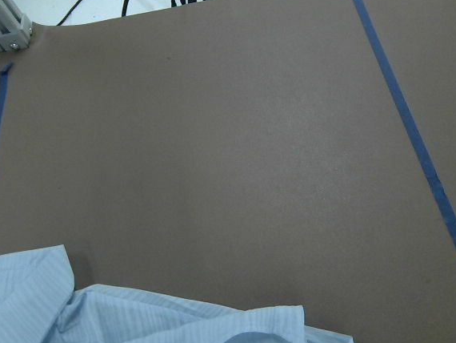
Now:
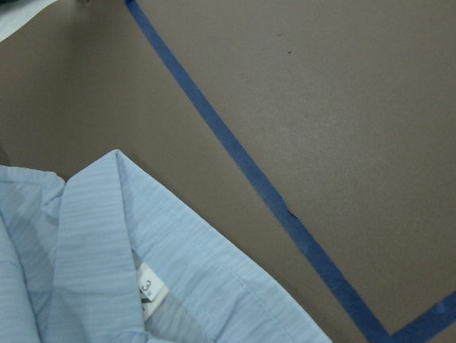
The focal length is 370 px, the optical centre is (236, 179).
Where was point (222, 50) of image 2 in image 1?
[26, 158]
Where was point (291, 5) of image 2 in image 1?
[94, 143]
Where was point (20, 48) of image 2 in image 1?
out of view
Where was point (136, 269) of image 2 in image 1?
out of view
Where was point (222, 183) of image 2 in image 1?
out of view
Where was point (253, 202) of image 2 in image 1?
out of view
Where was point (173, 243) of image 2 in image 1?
out of view
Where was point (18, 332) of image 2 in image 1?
out of view
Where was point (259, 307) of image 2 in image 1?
out of view
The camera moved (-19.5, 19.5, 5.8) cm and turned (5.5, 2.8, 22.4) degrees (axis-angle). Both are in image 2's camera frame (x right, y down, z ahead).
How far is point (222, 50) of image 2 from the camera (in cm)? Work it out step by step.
Same point in image 1: (26, 158)
Lens distortion: small
With the camera's turn undone = (26, 158) rotated by (-5.5, -2.8, -22.4) degrees = (15, 281)
Disparity in y = 281 − 50 = 231 px
Pixels from centre = 281 − 179 = 102 px
Depth = (focal length × move down − pixels from centre × move ahead) / disparity = (370 × 19.5 − 102 × 5.8) / 231 = (7215 − 591.6) / 231 = 6623.4 / 231 = 28.7 cm
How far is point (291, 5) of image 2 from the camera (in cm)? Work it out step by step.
Same point in image 1: (94, 143)
Lens distortion: small
With the camera's turn undone = (94, 143) rotated by (-5.5, -2.8, -22.4) degrees = (77, 239)
Disparity in y = 239 − 5 = 234 px
Pixels from centre = 239 − 179 = 60 px
Depth = (focal length × move down − pixels from centre × move ahead) / disparity = (370 × 19.5 − 60 × 5.8) / 234 = (7215 − 348) / 234 = 6867 / 234 = 29.3 cm
